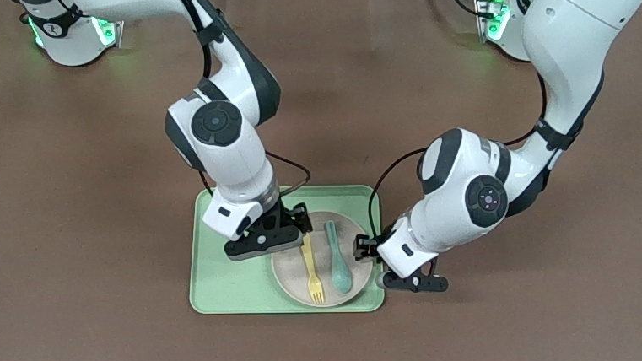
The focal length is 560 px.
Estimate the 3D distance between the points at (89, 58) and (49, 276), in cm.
52.5
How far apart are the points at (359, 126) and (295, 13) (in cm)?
34.0
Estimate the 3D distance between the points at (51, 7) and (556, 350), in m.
1.213
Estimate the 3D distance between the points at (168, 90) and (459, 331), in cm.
82.7
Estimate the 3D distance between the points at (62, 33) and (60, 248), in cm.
47.3
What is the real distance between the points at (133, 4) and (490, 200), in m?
0.529
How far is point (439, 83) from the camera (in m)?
1.275
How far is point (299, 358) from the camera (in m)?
1.058
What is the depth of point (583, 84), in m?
0.719
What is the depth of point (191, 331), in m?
1.082
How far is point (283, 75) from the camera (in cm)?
127.6
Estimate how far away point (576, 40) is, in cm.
66.8
